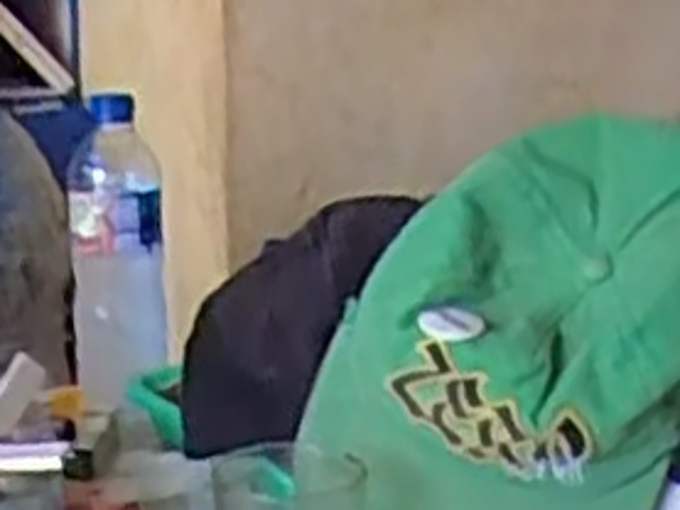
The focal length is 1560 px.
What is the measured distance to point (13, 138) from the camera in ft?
4.500

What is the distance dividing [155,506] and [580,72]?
68.7 centimetres

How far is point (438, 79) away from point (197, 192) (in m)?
0.237

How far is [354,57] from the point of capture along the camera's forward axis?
1333 millimetres

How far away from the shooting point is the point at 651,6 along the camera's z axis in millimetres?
1462

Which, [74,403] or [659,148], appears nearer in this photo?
[659,148]

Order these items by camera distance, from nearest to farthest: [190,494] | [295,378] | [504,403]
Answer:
[504,403], [295,378], [190,494]

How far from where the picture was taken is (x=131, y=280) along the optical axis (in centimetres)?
110.9

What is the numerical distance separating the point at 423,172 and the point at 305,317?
57.6 centimetres

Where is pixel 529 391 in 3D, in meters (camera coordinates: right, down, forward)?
(0.087, 0.063, 0.734)

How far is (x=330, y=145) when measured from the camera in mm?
1351

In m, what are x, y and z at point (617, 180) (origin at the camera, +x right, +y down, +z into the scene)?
(0.139, -0.037, 0.801)

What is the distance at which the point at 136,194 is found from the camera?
1.064 m

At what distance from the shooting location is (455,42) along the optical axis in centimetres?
137.3

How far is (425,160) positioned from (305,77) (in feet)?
0.496

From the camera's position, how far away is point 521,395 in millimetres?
734

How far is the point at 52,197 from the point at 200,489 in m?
0.497

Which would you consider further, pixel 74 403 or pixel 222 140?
pixel 222 140

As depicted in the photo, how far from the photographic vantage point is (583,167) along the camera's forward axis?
80.5 centimetres

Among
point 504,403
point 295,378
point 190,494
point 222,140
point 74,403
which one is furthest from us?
point 222,140

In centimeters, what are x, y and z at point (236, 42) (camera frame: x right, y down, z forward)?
(-8.4, -17.3, 127.9)

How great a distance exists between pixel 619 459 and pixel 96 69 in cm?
99.0
